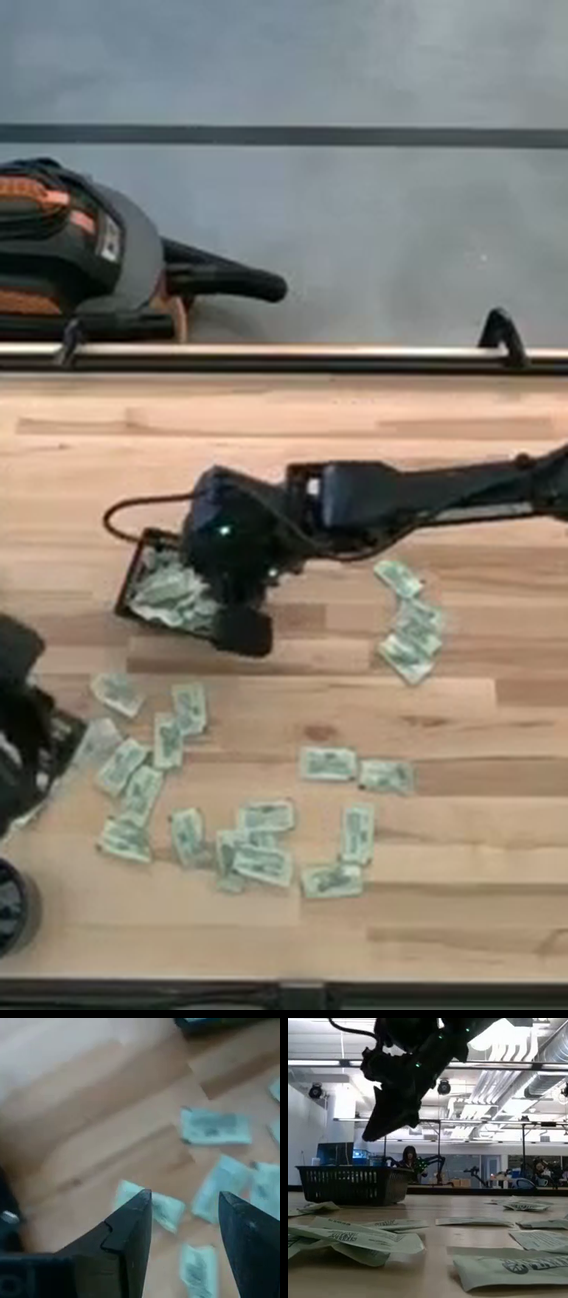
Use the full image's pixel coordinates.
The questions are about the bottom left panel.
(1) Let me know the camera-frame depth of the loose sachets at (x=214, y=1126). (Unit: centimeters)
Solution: 23.4 cm.
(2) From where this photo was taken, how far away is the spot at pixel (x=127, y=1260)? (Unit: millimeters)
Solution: 63 mm.
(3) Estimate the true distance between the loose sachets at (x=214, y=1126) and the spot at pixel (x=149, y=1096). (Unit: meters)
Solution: 0.069 m.
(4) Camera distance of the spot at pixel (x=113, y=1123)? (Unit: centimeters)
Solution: 24.6 cm.
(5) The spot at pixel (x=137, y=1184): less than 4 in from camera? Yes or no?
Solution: No.
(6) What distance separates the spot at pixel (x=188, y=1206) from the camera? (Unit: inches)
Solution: 9.2 in.
